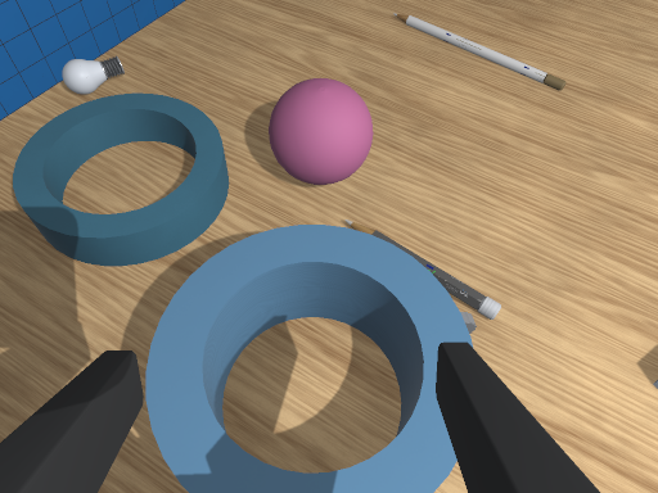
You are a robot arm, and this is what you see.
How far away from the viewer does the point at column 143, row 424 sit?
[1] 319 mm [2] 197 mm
2
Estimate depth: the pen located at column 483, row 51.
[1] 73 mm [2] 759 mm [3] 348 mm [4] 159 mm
3
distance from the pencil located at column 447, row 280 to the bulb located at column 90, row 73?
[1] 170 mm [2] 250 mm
2
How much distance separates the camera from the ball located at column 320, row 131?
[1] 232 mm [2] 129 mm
1
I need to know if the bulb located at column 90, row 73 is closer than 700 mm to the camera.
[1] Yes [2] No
1
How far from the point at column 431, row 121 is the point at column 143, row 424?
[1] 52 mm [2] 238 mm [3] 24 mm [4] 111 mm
2
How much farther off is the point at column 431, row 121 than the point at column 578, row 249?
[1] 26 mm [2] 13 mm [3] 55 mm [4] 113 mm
3
